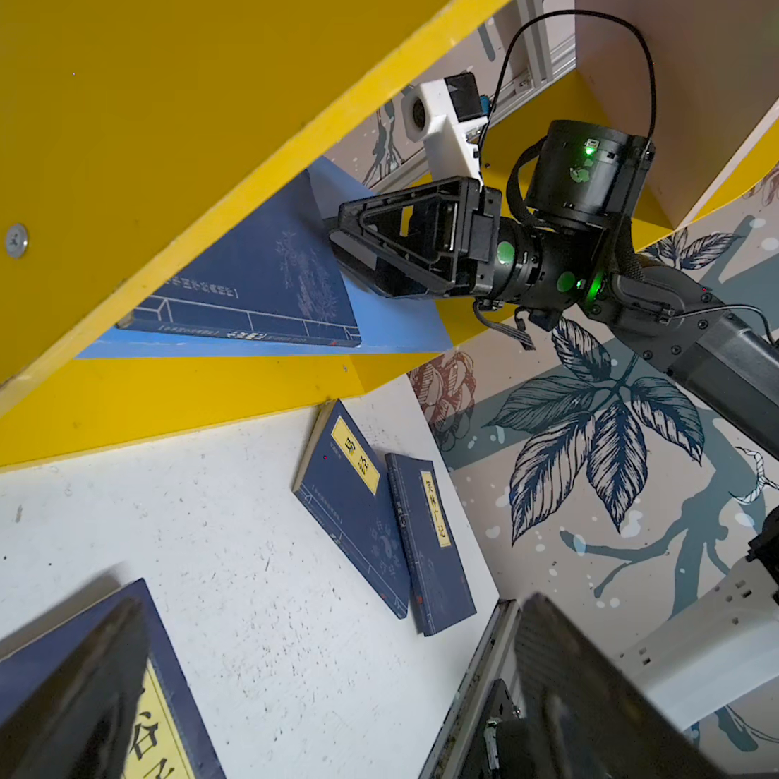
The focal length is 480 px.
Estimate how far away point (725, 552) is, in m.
0.664
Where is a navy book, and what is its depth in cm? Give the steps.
Location: (340, 489)
Opposite edges: (311, 437), (410, 586)
Size in pixels = √((410 − 311)² + (586 − 437)²) = 179 px
Physical size ≈ 19.5 cm
Distance from the camera = focal length × physical size / size in pixels = 480 × 19.5 / 179 = 52.3 cm
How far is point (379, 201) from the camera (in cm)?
29.2
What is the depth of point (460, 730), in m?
0.494
